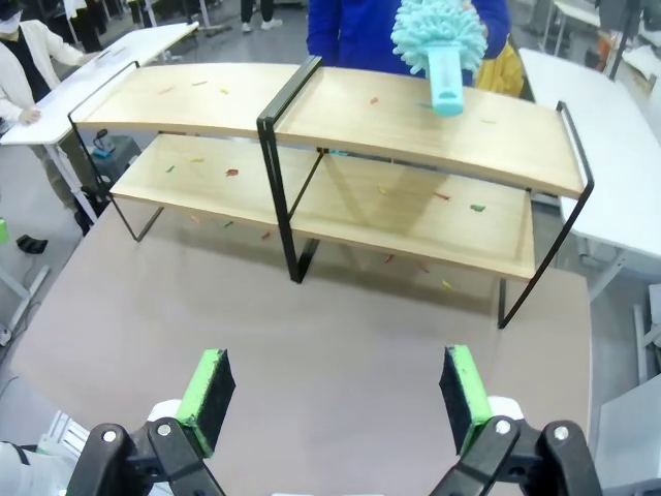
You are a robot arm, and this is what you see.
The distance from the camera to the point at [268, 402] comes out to 58.6 centimetres.
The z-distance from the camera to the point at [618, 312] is 138.4 centimetres.
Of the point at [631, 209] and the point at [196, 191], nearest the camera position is the point at [196, 191].
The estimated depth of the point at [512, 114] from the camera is 46.6 centimetres.
